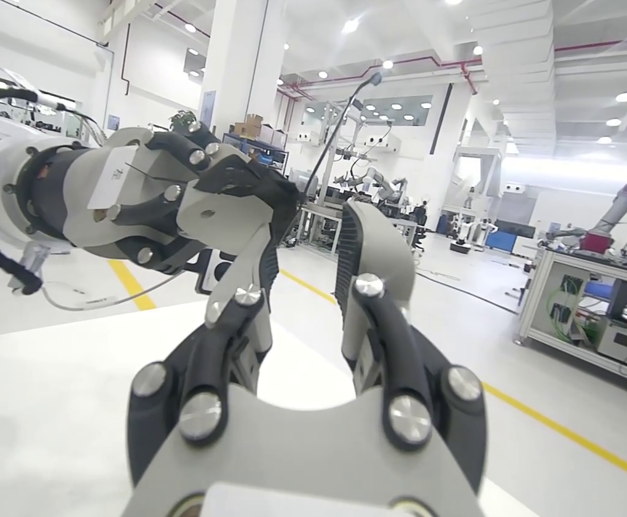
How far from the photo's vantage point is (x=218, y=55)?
4273mm

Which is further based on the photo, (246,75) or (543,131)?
(543,131)

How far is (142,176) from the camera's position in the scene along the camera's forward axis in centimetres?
13.4

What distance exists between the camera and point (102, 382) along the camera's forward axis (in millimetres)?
411

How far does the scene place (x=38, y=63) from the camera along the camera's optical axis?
15.316ft

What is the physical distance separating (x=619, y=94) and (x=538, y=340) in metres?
5.352

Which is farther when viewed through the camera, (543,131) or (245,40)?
(543,131)

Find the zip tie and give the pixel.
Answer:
(340, 122)

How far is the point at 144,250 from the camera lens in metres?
0.131

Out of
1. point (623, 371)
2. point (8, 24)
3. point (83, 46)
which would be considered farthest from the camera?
point (83, 46)

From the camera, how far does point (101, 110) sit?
5475 millimetres

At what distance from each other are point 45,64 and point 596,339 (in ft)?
29.798

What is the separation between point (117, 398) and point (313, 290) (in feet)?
7.990

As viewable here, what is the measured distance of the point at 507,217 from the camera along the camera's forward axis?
6.046 m

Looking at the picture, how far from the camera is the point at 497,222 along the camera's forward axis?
6.152 m

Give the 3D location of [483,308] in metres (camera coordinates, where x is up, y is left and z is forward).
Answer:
(-0.572, -2.051, 3.461)

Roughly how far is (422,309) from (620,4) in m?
5.030

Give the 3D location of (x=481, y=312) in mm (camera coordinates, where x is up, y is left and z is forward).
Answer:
(-589, -1938, 3311)
